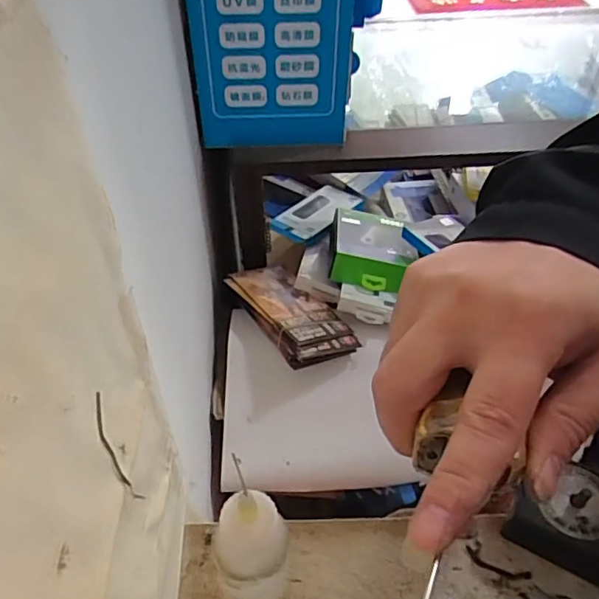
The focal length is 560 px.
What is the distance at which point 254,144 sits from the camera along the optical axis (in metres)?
0.890

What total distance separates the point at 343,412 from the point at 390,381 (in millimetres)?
687

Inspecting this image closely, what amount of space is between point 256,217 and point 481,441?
0.817 metres

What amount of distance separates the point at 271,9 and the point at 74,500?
674 mm

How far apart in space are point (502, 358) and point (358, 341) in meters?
0.714

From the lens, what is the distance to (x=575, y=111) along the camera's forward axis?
1.363 metres

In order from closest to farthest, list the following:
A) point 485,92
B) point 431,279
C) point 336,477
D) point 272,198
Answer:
point 431,279 → point 336,477 → point 272,198 → point 485,92

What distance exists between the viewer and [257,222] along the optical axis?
3.195 feet

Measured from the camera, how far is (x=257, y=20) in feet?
2.509

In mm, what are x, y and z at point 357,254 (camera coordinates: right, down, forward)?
(95, -74, 931)

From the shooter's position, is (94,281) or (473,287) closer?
(473,287)

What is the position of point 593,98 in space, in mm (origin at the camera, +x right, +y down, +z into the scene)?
(696, -475, 1364)

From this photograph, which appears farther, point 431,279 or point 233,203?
point 233,203

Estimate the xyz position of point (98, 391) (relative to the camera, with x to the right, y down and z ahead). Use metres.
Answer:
(-0.127, 0.058, 0.353)

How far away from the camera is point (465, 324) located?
0.212 meters

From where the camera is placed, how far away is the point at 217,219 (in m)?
0.925

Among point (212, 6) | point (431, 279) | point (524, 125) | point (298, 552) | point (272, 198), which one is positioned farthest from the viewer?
point (272, 198)

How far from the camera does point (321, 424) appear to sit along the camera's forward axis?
0.879 meters

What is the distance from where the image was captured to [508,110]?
4.552ft

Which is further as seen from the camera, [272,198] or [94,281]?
[272,198]

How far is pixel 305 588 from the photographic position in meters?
0.296

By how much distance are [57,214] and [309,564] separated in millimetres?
235

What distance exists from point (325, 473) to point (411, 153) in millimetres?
517
